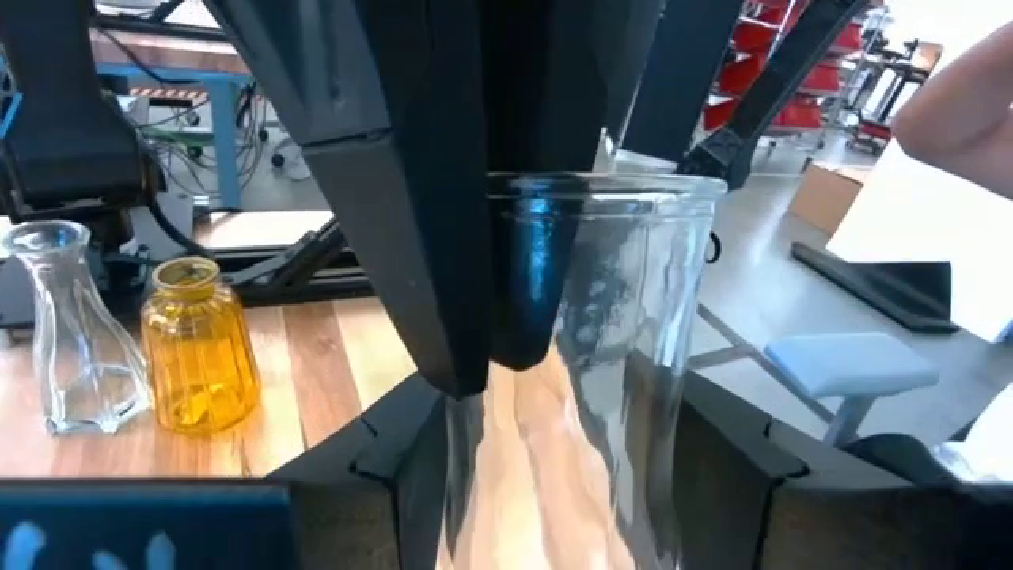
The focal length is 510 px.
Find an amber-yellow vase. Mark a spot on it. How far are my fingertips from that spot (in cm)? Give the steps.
Where the fingertips would meet: pixel (557, 379), depth ≈ 11.0 cm
Amber-yellow vase: pixel (201, 364), depth ≈ 31.9 cm
Forward = object depth - fingertip depth = 31.9 - 11.0 = 20.9 cm
Right of the fingertips ≈ -20.3 cm
Down from the fingertips ≈ 2.8 cm
Straight-line distance = sqrt(forward^2 + right^2 + down^2) = sqrt(20.9^2 + (-20.3)^2 + 2.8^2) = 29.3 cm
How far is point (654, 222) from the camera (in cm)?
7.1
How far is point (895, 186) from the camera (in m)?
2.623
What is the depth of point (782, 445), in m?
0.066
